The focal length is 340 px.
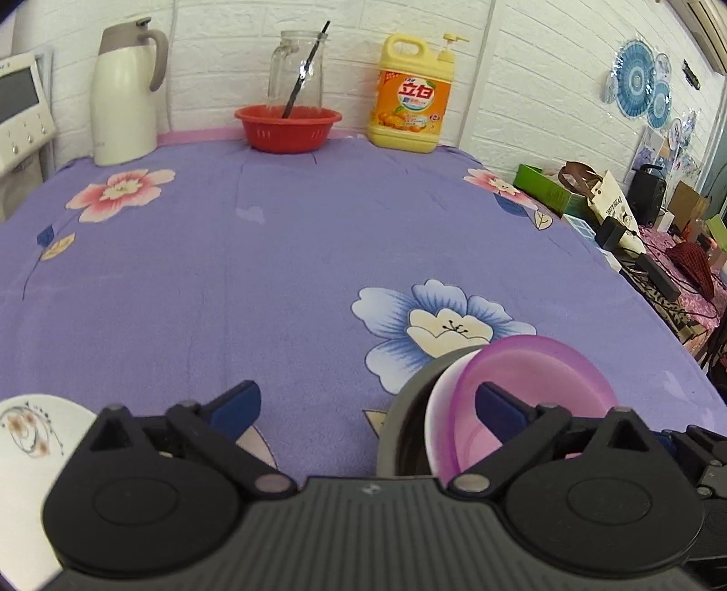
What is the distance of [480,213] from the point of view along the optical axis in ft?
1.372

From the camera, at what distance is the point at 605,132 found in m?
0.832

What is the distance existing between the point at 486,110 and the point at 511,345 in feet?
2.511

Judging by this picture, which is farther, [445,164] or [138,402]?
[445,164]

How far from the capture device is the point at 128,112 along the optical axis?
373mm

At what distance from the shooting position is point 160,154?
0.451 metres

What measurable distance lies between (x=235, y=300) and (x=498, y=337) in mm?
195

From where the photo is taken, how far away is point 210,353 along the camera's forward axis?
7.42 inches

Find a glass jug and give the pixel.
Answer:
[298, 68]

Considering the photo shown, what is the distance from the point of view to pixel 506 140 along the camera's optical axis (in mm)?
778

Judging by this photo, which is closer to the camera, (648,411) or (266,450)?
(266,450)

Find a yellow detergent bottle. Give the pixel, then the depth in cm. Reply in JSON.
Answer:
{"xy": [411, 105], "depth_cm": 55.1}

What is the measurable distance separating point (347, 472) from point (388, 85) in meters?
0.608

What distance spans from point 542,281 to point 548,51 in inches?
29.54

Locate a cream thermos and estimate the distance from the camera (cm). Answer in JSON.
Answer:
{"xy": [123, 96], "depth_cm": 34.9}

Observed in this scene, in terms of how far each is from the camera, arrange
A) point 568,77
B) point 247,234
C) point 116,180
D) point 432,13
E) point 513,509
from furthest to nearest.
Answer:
point 568,77 → point 432,13 → point 116,180 → point 247,234 → point 513,509

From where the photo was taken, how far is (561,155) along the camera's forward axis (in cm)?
85.7

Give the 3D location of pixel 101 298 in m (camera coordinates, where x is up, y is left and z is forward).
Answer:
(0.003, 0.210, 0.199)

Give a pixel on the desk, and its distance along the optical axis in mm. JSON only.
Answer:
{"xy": [296, 255], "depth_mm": 281}

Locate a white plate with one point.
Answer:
(32,450)

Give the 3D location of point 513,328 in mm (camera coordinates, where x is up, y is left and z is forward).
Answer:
(-21, -111, 257)

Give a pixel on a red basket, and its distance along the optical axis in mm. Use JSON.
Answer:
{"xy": [287, 127], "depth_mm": 450}

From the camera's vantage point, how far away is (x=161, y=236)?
0.271 metres
